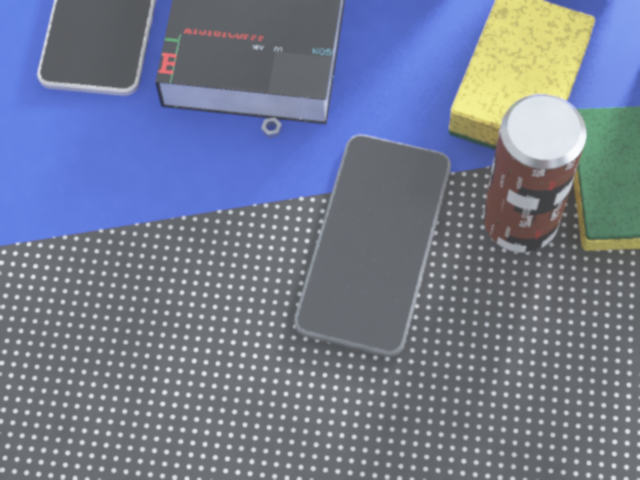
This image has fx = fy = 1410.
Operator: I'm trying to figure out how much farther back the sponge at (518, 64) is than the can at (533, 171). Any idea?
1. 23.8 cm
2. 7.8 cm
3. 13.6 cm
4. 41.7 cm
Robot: 3
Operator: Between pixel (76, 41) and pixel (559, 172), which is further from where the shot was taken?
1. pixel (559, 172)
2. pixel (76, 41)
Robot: 2
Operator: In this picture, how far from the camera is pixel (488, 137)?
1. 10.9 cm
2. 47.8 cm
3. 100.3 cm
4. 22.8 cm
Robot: 3
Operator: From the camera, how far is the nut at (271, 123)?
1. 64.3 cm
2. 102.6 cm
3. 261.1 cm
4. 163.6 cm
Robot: 2
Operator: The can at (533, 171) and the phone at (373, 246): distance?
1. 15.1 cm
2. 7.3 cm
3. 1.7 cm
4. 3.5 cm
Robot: 1
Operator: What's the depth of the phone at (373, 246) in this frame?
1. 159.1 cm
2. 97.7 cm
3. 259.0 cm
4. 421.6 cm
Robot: 2
